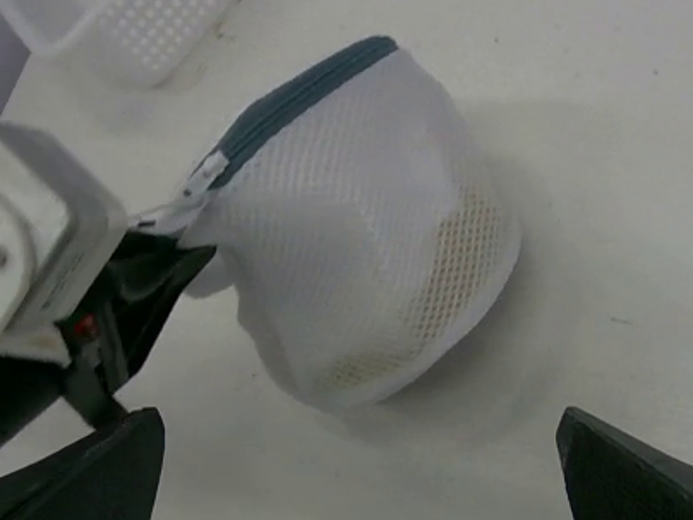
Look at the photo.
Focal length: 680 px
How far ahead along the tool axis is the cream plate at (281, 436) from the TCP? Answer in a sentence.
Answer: I don't see any cream plate in this image.
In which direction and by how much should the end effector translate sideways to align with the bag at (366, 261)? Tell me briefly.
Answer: Roughly 0.3in right.
